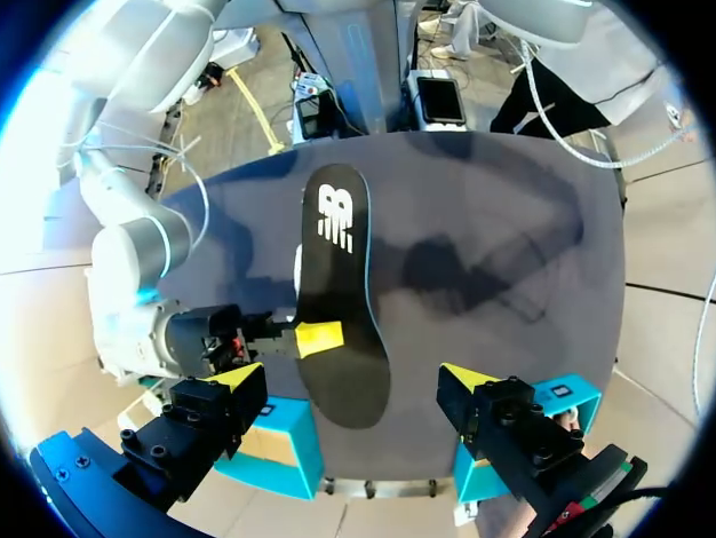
distance from camera to the point at (x=543, y=341) (millimeters) = 458
distance camera to the point at (x=231, y=253) (millimeters) = 579
the point at (x=308, y=127) distance from viewpoint (millimeters) = 980
closer: the point at (x=363, y=411) or the point at (x=519, y=222) = point at (x=363, y=411)
depth to the point at (x=284, y=339) (millimeters) = 188
range to the point at (x=149, y=302) (millimeters) = 213
